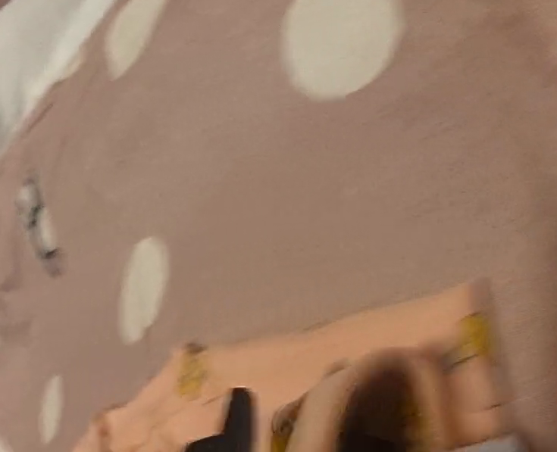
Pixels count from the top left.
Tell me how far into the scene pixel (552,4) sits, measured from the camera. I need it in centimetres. 13.2 cm
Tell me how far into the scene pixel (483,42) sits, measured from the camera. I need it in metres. 0.153 m
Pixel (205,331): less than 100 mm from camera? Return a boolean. false
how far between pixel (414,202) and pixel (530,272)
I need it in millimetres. 52 mm
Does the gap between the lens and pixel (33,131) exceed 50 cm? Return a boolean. false
